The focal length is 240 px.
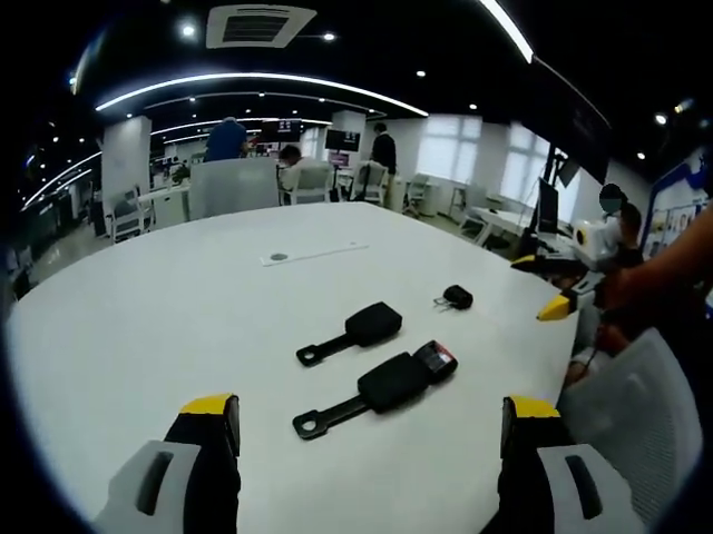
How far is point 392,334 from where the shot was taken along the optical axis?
33.8 centimetres

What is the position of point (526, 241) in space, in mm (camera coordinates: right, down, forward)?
(719, -196, 879)

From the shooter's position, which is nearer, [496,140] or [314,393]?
[314,393]

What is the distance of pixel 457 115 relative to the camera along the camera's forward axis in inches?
129.60

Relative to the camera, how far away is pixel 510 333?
0.368 metres

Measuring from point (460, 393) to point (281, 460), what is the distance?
8.59 inches

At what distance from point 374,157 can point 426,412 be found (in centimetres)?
327.4

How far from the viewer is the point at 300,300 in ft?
1.280

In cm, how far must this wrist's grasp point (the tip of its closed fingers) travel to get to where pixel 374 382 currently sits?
12.9

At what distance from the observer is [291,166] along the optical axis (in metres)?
2.258

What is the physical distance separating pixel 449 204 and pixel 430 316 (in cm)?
387.5

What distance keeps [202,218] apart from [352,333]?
1.008 metres

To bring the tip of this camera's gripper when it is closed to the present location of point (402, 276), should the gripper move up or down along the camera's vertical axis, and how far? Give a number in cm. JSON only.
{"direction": "up", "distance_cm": 7.7}

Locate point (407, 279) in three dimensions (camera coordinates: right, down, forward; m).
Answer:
(0.085, -0.011, 0.501)

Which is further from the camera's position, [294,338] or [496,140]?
[496,140]

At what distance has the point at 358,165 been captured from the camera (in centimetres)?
256.1

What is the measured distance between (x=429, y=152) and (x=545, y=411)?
480.6 cm

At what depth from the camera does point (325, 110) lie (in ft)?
16.062

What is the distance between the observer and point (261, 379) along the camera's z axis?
0.793 feet

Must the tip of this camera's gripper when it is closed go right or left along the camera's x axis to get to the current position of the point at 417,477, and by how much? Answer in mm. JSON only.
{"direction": "right", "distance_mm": 43}

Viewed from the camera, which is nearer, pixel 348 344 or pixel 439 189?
pixel 348 344

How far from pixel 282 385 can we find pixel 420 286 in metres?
0.337

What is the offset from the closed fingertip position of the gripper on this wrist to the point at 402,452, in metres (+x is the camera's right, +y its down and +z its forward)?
(0.031, 0.105, 0.071)

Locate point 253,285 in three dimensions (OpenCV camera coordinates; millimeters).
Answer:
(-217, 0, 413)

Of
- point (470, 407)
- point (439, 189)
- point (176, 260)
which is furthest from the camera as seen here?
point (439, 189)

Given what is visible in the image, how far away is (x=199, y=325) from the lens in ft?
0.974

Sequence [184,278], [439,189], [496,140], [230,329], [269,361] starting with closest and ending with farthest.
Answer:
1. [269,361]
2. [230,329]
3. [184,278]
4. [496,140]
5. [439,189]
